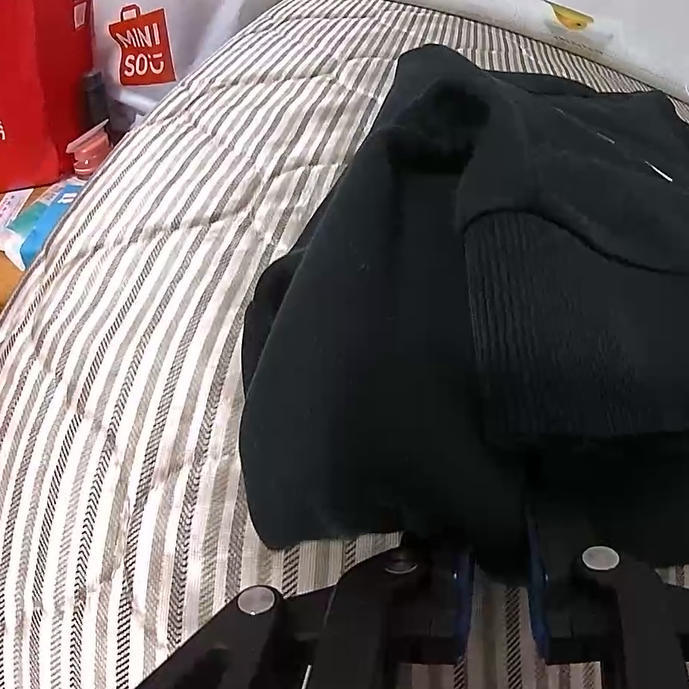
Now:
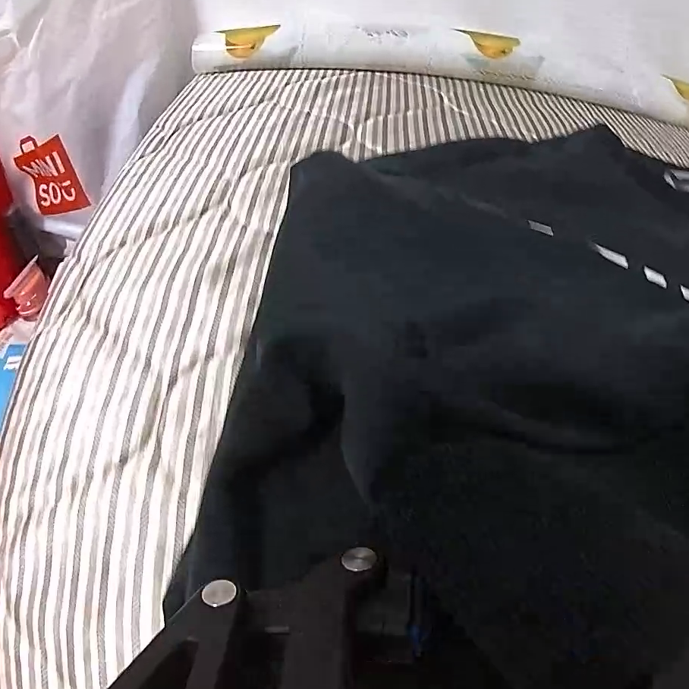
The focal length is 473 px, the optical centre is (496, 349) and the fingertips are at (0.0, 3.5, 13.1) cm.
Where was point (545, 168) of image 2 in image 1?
[610, 112]
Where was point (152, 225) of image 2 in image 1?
[265, 75]
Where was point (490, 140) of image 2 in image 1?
[565, 80]
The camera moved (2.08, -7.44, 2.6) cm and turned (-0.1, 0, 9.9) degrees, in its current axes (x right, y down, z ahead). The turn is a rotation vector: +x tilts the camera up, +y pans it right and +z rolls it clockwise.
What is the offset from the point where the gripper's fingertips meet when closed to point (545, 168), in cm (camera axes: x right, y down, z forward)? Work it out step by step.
Same point in image 1: (610, 112)
Lens distortion: too large to triangulate
Depth ~ 28.7 cm
Right of the camera ~ 3.2 cm
Down from the camera ~ -11.7 cm
Offset = (right, down, depth) - fingertips = (3.2, -11.7, 28.7) - (0.0, 3.5, 13.1) = (3.2, -15.2, 15.6) cm
Between the fingers? no
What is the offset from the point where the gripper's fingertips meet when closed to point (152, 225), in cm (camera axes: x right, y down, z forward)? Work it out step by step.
Same point in image 1: (265, 75)
Lens distortion: too large to triangulate
Depth ~ 20.8 cm
Right of the camera ~ -19.5 cm
Down from the camera ~ -7.0 cm
Offset = (right, down, depth) - fingertips = (-19.5, -7.0, 20.8) - (0.0, 3.5, 13.1) = (-19.5, -10.5, 7.7) cm
Between the fingers? no
